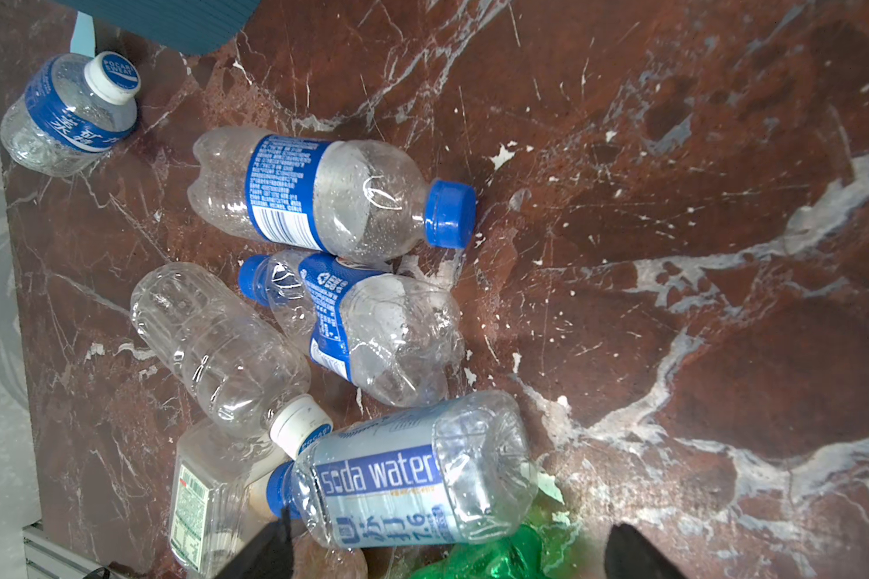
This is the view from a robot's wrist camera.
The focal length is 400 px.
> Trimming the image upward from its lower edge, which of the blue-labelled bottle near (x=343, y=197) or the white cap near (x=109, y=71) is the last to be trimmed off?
The white cap.
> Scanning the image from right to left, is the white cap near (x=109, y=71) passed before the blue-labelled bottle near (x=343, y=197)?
No.
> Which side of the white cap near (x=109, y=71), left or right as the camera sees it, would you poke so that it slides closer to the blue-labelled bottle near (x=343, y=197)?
Left.
